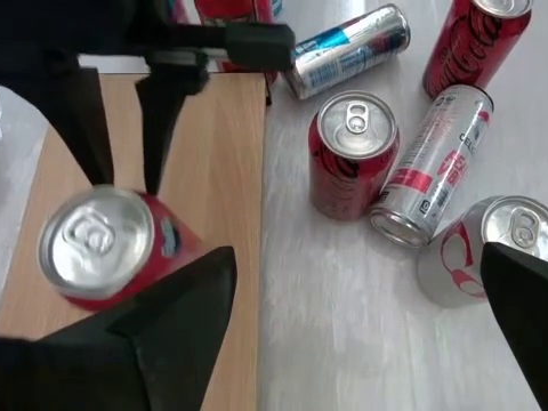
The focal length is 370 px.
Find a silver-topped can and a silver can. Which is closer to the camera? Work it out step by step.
Silver-topped can: at (509, 220), depth ≈ 23.0 cm
Silver can: at (408, 209), depth ≈ 30.5 cm
Depths: 23.0 < 30.5
Closer: silver-topped can
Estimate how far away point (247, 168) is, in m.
0.323
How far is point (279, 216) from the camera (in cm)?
35.5
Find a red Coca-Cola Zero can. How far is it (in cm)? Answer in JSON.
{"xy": [115, 243], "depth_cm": 16.5}
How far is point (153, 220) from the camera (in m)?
0.172
